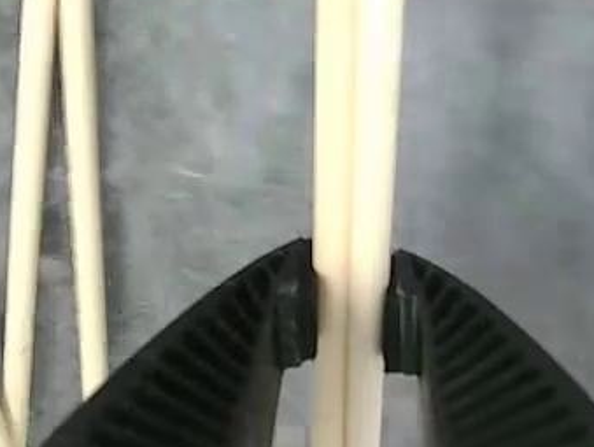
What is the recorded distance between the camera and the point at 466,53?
0.19 meters

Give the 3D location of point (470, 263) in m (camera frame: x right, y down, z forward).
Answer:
(0.048, 0.011, 0.217)

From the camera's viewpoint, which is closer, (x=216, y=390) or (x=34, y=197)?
(x=216, y=390)

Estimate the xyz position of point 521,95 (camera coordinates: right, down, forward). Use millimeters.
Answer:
(57, -32, 196)

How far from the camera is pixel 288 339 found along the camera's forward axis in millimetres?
118

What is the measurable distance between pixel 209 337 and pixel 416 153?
10.4 cm

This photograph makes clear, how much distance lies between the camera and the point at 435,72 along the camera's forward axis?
190 millimetres

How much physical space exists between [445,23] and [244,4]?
0.05 m

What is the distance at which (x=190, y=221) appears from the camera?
197mm

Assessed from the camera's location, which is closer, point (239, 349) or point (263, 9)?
point (239, 349)

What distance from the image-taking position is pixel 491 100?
19.5 cm

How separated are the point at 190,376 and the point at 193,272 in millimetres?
101

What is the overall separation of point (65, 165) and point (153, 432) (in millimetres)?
105

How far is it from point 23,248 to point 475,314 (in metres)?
0.12

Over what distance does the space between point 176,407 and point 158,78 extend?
0.327 ft

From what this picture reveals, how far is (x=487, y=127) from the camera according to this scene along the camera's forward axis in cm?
19.9

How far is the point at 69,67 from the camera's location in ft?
0.57

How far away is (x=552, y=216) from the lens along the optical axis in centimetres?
21.5

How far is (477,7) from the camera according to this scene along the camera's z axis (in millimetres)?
184

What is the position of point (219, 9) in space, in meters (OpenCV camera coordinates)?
(-0.017, -0.047, 0.175)
